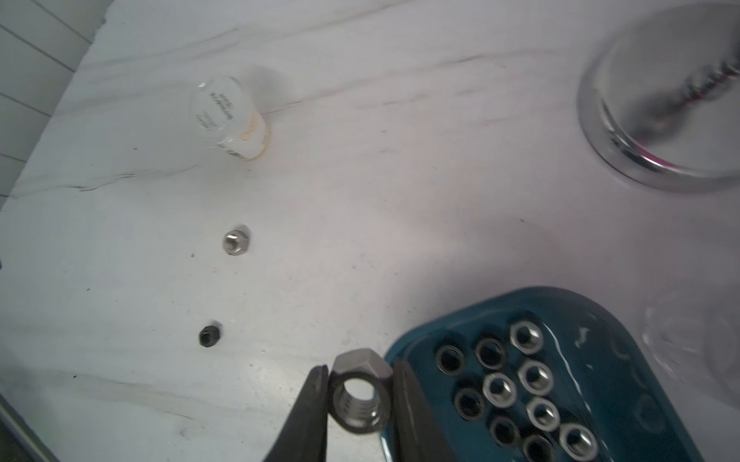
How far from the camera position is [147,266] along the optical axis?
31.3 cm

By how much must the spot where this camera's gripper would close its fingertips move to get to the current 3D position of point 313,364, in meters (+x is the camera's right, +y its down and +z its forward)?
(-0.050, 0.069, 0.156)

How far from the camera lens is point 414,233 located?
0.830 feet

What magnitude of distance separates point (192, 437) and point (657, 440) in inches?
14.92

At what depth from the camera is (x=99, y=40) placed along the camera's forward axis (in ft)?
1.36

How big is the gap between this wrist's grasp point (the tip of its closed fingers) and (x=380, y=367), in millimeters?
9

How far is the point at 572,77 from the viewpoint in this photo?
0.25m

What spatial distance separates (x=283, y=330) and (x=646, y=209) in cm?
34.1

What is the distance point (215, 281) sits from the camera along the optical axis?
0.29 m

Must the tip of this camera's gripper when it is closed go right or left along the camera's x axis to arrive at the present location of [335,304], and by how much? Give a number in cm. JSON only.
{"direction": "left", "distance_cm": 2.9}

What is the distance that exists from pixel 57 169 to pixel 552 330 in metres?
0.65

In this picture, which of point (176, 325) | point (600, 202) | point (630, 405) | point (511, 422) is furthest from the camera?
point (176, 325)

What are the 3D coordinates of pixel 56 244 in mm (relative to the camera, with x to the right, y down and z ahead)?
(-418, 17, 351)

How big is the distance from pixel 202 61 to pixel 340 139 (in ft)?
0.80

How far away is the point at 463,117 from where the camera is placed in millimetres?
265

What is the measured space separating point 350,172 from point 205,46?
0.29m

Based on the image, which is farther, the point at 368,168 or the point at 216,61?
the point at 216,61

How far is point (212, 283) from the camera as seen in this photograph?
0.29m

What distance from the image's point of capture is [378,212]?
264 mm

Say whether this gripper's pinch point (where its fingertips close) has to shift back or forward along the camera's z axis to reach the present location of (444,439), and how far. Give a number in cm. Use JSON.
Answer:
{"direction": "back", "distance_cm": 3.3}

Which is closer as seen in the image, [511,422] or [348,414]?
[348,414]

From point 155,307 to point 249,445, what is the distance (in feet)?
0.58

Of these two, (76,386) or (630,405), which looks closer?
(630,405)

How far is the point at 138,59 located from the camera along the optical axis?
386mm

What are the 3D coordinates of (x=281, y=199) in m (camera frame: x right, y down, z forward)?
(-0.092, -0.033, 0.290)

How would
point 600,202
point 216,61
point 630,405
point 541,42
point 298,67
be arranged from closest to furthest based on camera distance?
point 630,405 < point 600,202 < point 541,42 < point 298,67 < point 216,61

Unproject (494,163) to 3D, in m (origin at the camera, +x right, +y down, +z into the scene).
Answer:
(0.126, -0.061, 0.249)
